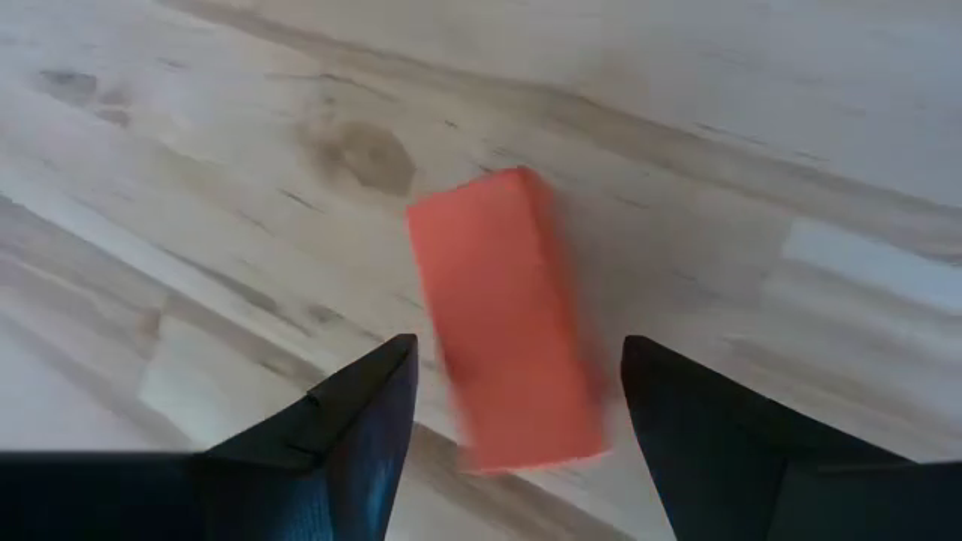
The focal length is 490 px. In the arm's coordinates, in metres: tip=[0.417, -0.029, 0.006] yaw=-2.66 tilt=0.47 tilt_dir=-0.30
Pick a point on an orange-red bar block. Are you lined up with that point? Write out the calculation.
Orange-red bar block: pixel (504, 322)
Spot straight below the gripper: (529, 360)
Gap right in the image ~ -0.003 m
Gap up in the image ~ 0.009 m
Image right, in the arm's axes = (cos(yaw), sin(yaw)) = (cos(-2.66), sin(-2.66)) = (-0.886, -0.463)
Image up, in the arm's axes = (-sin(yaw), cos(yaw)) = (0.463, -0.886)
Move = gap right * image right + gap up * image up = -0.003 * (-0.886, -0.463) + 0.009 * (0.463, -0.886) = (0.007, -0.007) m
Target = tip + move = (0.417, -0.029) + (0.007, -0.007) = (0.424, -0.036) m
Distance to move = sqrt(0.007**2 + (-0.007)**2) = 0.010 m
Lined up (within 0.02 m)? 0.010 < 0.02, so yes
